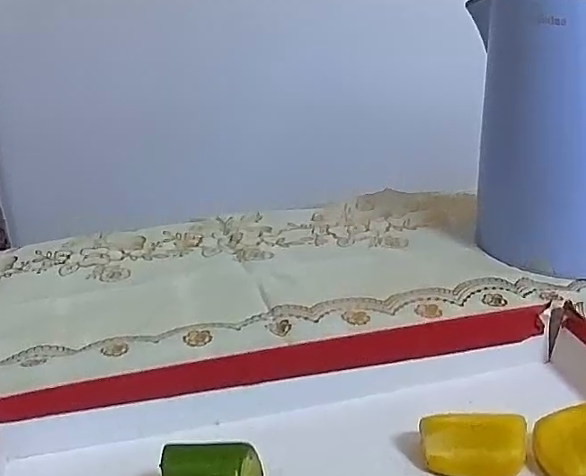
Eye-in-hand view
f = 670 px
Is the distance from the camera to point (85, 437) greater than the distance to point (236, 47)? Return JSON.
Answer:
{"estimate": false}
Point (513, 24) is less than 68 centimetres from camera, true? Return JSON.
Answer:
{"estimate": true}
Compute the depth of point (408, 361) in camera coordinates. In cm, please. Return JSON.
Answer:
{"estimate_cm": 34.6}
